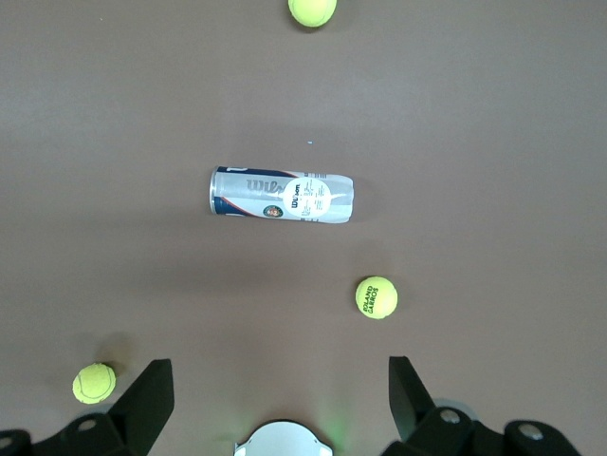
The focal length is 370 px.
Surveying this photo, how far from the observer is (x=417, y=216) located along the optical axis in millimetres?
615

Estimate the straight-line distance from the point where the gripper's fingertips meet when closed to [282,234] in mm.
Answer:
463

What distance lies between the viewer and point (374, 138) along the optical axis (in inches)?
23.16

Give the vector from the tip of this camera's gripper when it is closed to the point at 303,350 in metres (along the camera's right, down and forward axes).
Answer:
(0.008, 0.160, 0.505)

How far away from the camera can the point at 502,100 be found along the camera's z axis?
22.60 inches

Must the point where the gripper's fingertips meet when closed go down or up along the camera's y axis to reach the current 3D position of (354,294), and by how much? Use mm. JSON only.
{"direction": "down", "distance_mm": 55}

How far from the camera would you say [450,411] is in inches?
4.14

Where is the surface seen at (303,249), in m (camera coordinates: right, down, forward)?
(-0.003, 0.034, 0.628)

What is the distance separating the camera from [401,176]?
23.66 inches

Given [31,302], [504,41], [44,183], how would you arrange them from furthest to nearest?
[31,302], [44,183], [504,41]

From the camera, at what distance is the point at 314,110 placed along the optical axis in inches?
22.82

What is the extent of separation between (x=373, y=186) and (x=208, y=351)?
1.367 feet

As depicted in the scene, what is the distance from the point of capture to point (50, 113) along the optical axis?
0.580 m

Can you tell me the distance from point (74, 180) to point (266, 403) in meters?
0.522

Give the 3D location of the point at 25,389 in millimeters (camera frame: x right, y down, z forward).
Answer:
(-530, 301, 687)

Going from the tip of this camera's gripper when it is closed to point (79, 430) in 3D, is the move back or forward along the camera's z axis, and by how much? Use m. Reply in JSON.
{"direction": "back", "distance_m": 0.064}

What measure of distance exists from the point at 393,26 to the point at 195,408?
74.7 centimetres

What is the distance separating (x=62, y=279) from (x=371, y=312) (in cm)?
53.9

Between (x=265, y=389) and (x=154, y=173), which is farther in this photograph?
(x=265, y=389)

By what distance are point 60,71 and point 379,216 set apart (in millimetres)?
556

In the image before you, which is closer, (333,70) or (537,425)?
(537,425)

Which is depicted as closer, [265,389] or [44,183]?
[44,183]

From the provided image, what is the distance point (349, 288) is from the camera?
0.643 metres

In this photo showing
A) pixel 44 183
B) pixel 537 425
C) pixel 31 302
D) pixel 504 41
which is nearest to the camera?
pixel 537 425

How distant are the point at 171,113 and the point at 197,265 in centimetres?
25.4

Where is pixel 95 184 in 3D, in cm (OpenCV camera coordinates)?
(-35.0, -7.4, 60.5)

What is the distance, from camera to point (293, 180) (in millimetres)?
542
